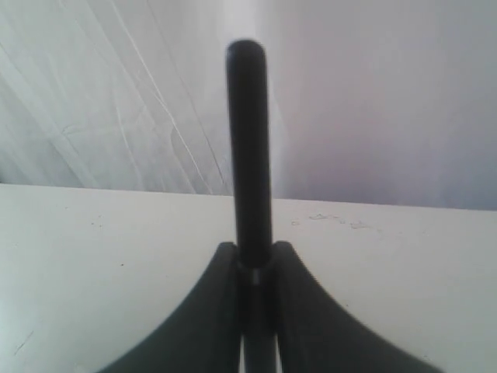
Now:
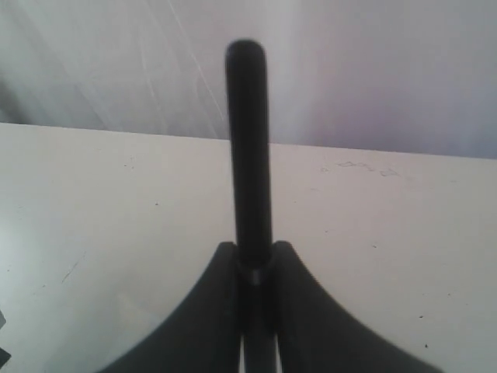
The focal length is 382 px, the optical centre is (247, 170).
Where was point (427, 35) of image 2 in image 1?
[388, 91]
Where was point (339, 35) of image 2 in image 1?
[306, 91]
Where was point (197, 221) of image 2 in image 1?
[164, 279]
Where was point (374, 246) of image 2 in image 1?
[347, 304]
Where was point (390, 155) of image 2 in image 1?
[360, 206]
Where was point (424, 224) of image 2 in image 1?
[396, 279]
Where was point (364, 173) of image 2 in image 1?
[335, 226]
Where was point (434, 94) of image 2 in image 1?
[400, 146]
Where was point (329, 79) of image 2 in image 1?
[299, 133]
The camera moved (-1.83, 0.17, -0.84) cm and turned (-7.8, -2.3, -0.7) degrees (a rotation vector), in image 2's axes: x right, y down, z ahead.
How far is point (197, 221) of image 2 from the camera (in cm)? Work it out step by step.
Match in image 1: (164, 279)
Lens distortion: small
Without the rotation = (164, 279) rotated by (7.8, 2.3, 0.7) degrees = (181, 223)
Shift in x = 181 - 197 = -16 px
Pixels from centre = 181 - 247 = -66 px
Depth = (focal length * move right - pixels from centre * move ahead) / shift = (382 * (-1.83) - (-66) * (-0.84)) / (-16) = (-699.06 - 55.44) / (-16) = -754.5 / (-16) = 47.2 cm
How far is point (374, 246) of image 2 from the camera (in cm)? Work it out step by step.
Match in image 1: (347, 304)
Lens distortion: small
Without the rotation = (347, 304) rotated by (7.8, 2.3, 0.7) degrees = (358, 250)
Shift in x = 358 - 374 = -16 px
Pixels from centre = 358 - 247 = 111 px
Depth = (focal length * move right - pixels from centre * move ahead) / shift = (382 * (-1.83) - 111 * (-0.84)) / (-16) = (-699.06 - (-93.24)) / (-16) = -605.82 / (-16) = 37.9 cm
